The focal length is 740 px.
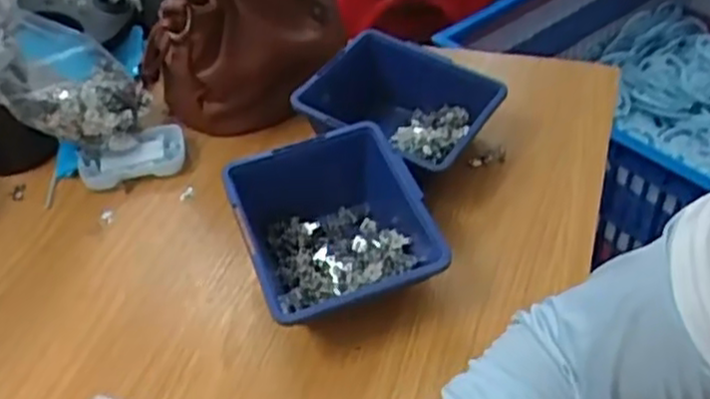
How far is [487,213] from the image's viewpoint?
560mm

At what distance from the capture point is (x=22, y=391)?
0.489 meters

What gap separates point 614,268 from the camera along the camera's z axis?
36.2 cm

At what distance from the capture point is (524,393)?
34.6 centimetres

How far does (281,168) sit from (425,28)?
106.7cm

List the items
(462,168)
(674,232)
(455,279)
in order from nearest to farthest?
(674,232) < (455,279) < (462,168)

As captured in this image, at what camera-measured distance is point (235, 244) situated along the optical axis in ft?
1.829

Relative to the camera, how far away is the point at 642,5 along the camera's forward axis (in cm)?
157.6

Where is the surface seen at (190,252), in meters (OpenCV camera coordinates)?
(-0.124, 0.040, 0.561)

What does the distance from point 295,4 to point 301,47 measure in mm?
119

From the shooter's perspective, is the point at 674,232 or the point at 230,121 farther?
the point at 230,121

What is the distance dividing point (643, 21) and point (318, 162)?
1.271m

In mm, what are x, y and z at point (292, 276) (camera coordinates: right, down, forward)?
(-43, 54, 516)

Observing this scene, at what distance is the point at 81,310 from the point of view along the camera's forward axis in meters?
0.535

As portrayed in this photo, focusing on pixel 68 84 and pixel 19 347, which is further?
pixel 68 84

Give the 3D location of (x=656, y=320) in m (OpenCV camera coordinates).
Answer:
(0.128, 0.051, 0.315)

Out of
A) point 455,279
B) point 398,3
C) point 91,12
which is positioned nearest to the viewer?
point 455,279

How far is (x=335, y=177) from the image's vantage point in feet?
1.815

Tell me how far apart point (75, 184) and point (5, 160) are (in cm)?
7.6

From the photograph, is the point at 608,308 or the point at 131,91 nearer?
the point at 608,308

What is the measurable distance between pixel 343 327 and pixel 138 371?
5.44 inches

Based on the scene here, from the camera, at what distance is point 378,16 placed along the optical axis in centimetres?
141.3

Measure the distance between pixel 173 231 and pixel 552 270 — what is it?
0.946 feet
